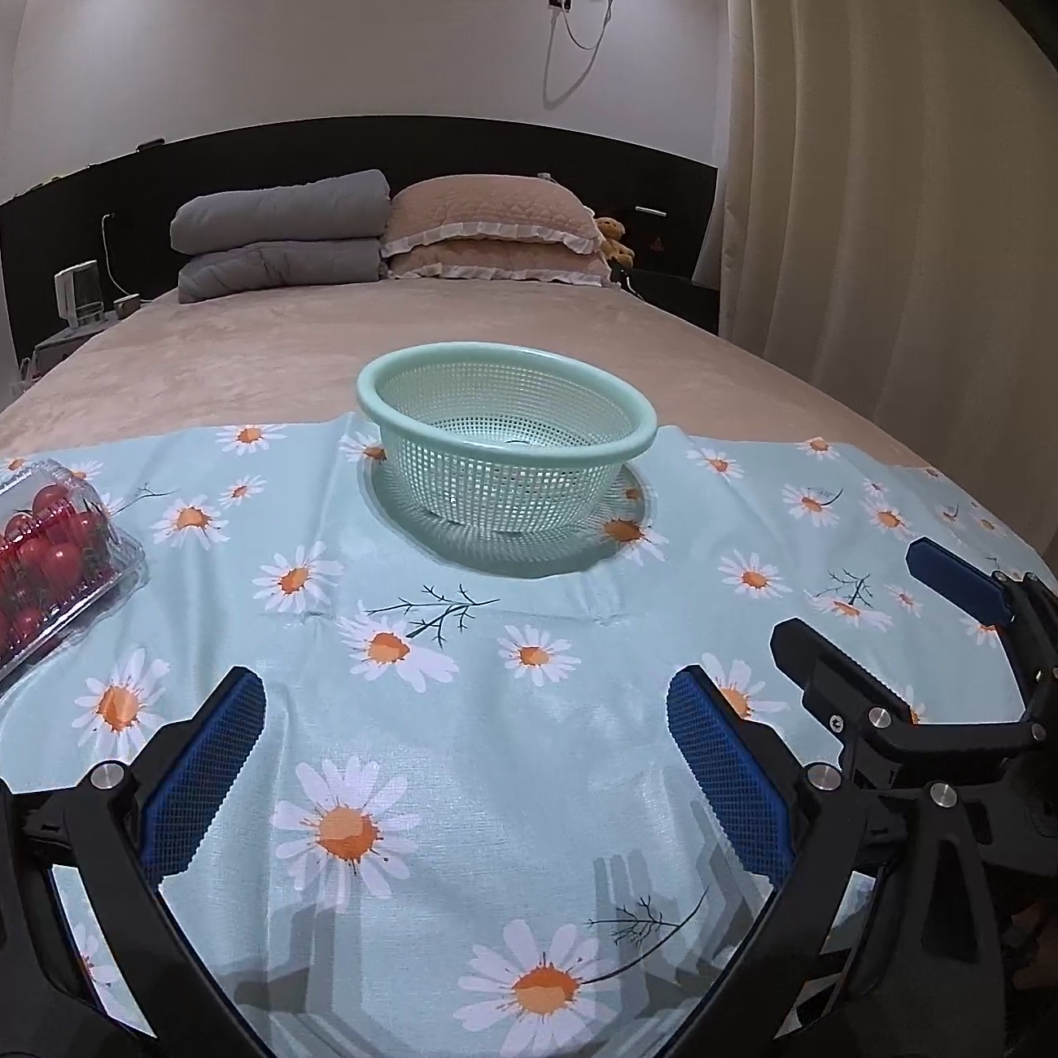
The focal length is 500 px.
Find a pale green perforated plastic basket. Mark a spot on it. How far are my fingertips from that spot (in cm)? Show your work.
Where the fingertips would meet: at (461, 660), depth ≈ 13.1 cm
Pale green perforated plastic basket: at (485, 461), depth ≈ 25.9 cm
Forward = object depth − fingertip depth = 25.9 − 13.1 = 12.8 cm
Right of the fingertips ≈ 1.2 cm
Down from the fingertips ≈ -7.0 cm
Straight-line distance = √(forward² + right² + down²) = √(12.8² + 1.2² + (-7.0)²) = 14.6 cm
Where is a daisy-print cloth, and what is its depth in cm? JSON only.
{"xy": [466, 842], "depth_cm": 16.3}
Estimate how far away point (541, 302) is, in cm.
101.7
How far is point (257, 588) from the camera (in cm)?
26.7
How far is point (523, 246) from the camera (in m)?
1.322
